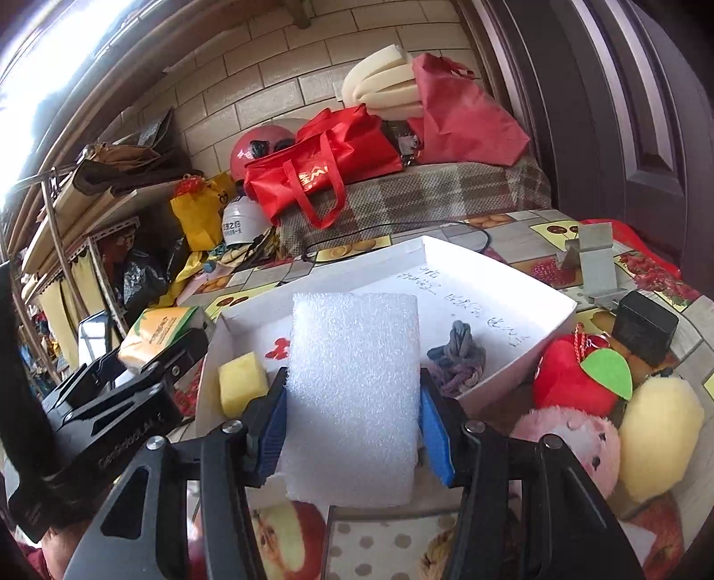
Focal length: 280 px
Operator: What is the distance between the fruit-print tablecloth seen at (504, 221) and the grey metal stand seen at (589, 263), measured point to point?
Robot: ~10.9 inches
Operator: Work out whether the yellow sponge seen at (241, 388) or the fruit-print tablecloth seen at (504, 221) is the more distant one.
Robot: the fruit-print tablecloth
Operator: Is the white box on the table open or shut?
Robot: The white box is open.
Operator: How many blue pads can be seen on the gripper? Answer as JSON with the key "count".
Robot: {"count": 2}
Operator: I need to know if pixel (171, 325) is closer than 4 inches to the camera. Yes or no?
Robot: no
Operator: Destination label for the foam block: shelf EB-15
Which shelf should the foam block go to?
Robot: Shelf EB-15
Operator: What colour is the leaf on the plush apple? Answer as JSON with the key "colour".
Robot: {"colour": "green"}
Operator: The grey metal stand seen at (589, 263) is less than 6 inches from camera, true? Yes or no?
Robot: no
